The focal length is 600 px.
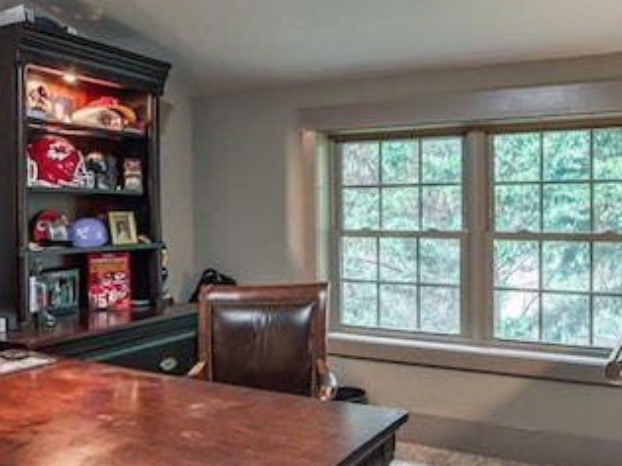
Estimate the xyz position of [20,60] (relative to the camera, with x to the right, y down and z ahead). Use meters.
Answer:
(-1.26, -0.76, 2.85)

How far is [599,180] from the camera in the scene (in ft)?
9.42

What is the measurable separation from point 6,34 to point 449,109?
2.08 metres

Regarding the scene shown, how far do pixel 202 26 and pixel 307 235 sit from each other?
1253 mm

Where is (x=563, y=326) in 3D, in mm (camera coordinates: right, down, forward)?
(1301, 483, 2967)

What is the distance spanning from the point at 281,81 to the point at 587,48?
5.60ft

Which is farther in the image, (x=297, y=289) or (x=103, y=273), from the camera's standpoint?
(x=103, y=273)

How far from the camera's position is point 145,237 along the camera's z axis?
11.5 ft

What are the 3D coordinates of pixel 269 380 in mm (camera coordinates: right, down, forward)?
(-157, 590, 2430)

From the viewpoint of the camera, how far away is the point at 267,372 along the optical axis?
243 centimetres

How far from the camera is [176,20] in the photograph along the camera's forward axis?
316 centimetres

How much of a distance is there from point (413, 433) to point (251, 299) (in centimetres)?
138

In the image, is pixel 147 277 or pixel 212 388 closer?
pixel 212 388

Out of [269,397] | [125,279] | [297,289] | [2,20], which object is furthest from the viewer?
[125,279]

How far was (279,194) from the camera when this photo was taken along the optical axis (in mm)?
3678

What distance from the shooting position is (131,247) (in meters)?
3.34

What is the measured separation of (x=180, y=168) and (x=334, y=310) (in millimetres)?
1333

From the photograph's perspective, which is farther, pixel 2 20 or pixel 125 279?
pixel 125 279

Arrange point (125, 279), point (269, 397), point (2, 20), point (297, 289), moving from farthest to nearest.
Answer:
point (125, 279)
point (2, 20)
point (297, 289)
point (269, 397)

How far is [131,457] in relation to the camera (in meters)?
1.31

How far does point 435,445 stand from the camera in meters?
3.18

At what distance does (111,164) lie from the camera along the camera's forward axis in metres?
3.46

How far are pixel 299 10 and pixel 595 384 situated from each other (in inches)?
88.1
